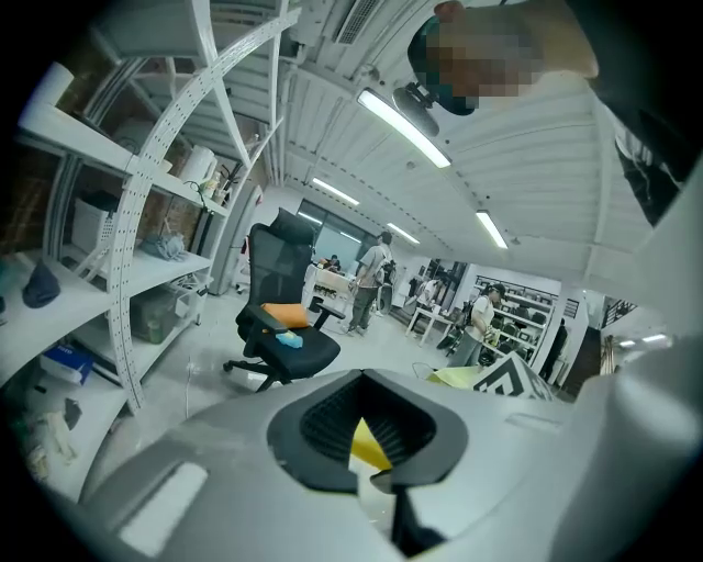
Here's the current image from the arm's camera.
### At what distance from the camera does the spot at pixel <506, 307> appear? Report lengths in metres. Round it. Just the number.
2.76

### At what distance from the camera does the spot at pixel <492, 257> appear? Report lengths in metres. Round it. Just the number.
3.38

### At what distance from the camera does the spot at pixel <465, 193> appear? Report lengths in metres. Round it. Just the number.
2.00

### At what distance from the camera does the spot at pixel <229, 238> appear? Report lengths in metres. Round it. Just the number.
1.64

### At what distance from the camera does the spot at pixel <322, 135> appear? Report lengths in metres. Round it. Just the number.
2.16

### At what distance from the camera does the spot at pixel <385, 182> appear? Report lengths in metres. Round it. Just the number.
2.95

